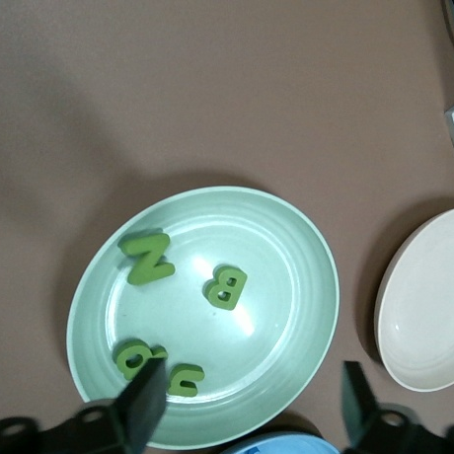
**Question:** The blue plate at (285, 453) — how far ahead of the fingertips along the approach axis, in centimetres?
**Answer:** 17.1cm

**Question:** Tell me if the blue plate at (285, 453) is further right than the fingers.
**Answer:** yes

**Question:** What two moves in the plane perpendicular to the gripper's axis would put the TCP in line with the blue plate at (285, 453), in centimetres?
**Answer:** right 1.7cm; down 14.8cm

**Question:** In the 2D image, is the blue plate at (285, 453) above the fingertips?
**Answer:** no

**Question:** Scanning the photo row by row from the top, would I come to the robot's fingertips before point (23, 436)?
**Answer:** yes

